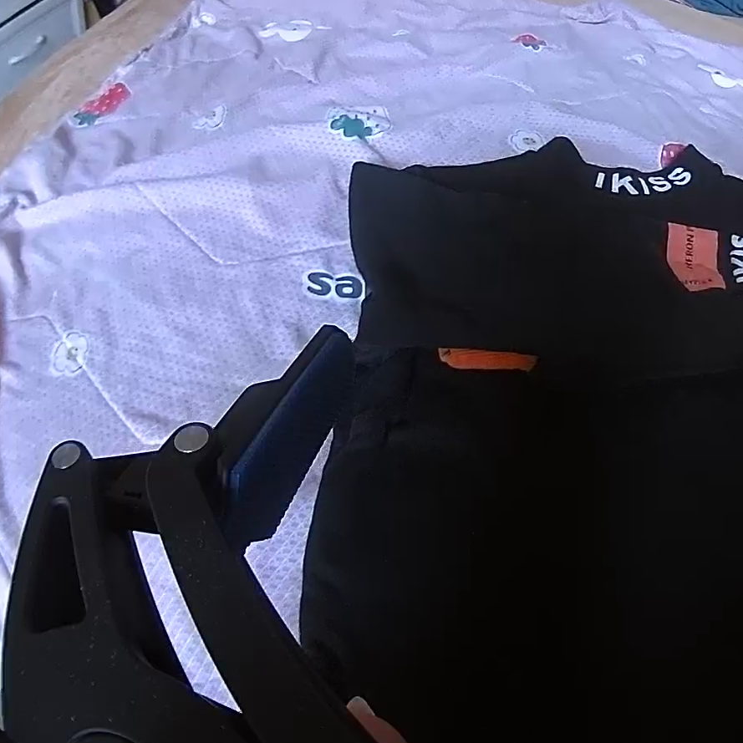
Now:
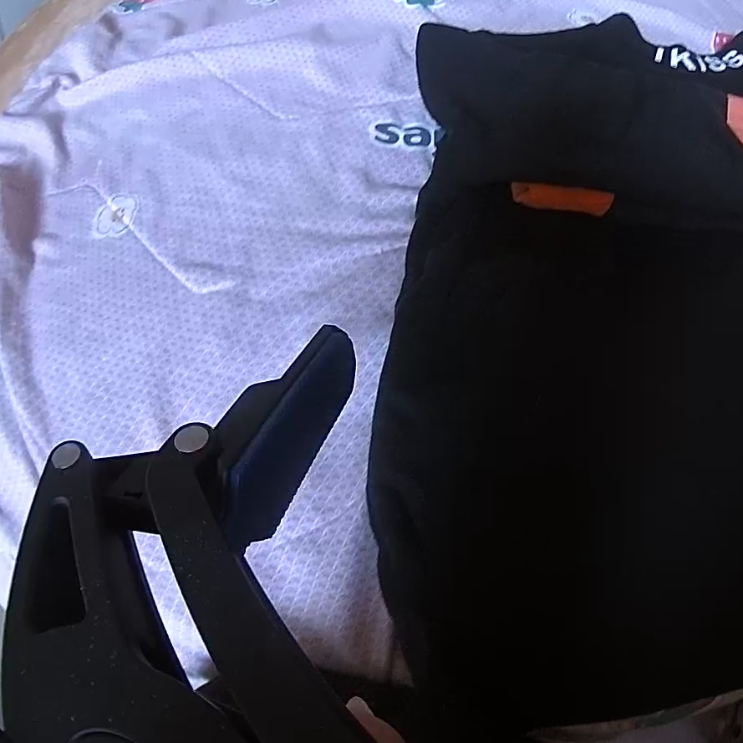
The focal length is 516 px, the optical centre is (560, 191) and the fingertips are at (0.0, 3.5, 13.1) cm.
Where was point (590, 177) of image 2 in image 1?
[517, 334]
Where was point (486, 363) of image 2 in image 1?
[405, 533]
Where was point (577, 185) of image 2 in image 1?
[502, 346]
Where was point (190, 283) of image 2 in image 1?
[139, 434]
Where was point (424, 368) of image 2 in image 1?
[349, 540]
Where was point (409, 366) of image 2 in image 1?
[334, 537]
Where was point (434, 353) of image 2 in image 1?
[355, 526]
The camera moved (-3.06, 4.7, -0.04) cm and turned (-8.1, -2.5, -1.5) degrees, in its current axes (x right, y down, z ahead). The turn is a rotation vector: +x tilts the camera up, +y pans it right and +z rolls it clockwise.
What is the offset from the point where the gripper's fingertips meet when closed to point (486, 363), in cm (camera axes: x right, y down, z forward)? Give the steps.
In image 1: (405, 533)
Lens distortion: too large to triangulate
Estimated depth ≈ 19.2 cm
Right of the camera ≈ -2.9 cm
Down from the camera ≈ 6.7 cm
Offset = (right, down, depth) − fingertips = (-2.9, 6.7, 19.2) − (0.0, 3.5, 13.1) = (-2.9, 3.2, 6.1) cm
Between the fingers? no
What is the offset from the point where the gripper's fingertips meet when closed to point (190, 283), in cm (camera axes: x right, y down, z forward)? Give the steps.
In image 1: (139, 434)
Lens distortion: too large to triangulate
Estimated depth ≈ 19.8 cm
Right of the camera ≈ -17.7 cm
Down from the camera ≈ 4.4 cm
Offset = (right, down, depth) − fingertips = (-17.7, 4.4, 19.8) − (0.0, 3.5, 13.1) = (-17.7, 0.9, 6.7) cm
Between the fingers? no
